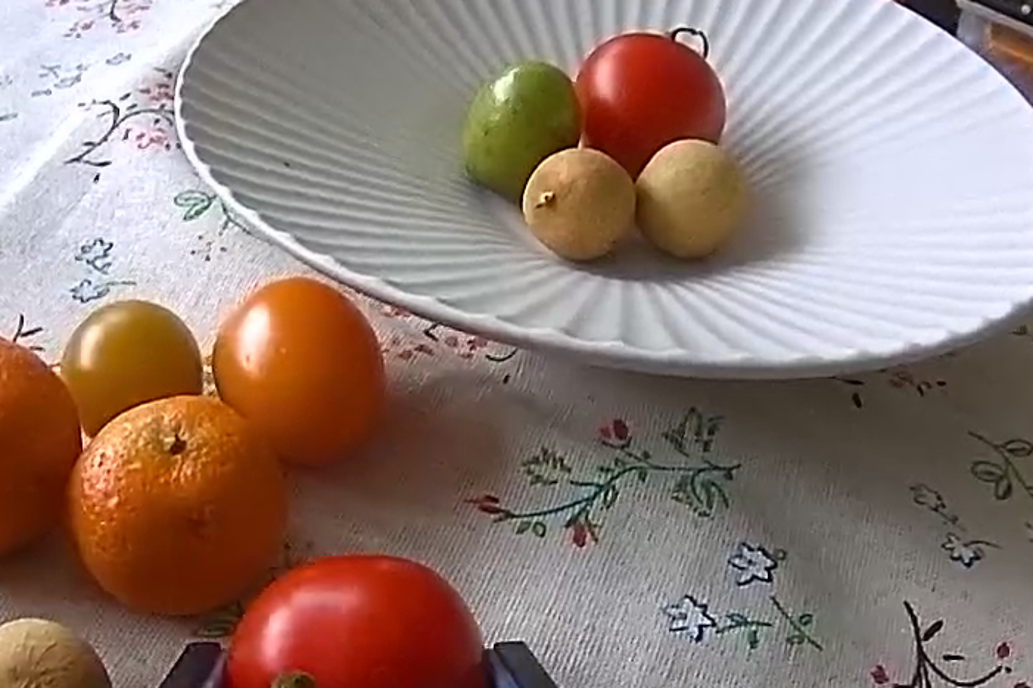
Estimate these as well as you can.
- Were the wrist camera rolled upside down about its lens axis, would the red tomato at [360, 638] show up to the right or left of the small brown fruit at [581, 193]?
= right
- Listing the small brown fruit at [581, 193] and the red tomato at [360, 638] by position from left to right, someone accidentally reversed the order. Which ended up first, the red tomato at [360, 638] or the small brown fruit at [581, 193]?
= the small brown fruit
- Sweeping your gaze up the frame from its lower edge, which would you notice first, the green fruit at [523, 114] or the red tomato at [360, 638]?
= the red tomato
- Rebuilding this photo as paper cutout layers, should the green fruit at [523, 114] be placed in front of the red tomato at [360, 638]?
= no
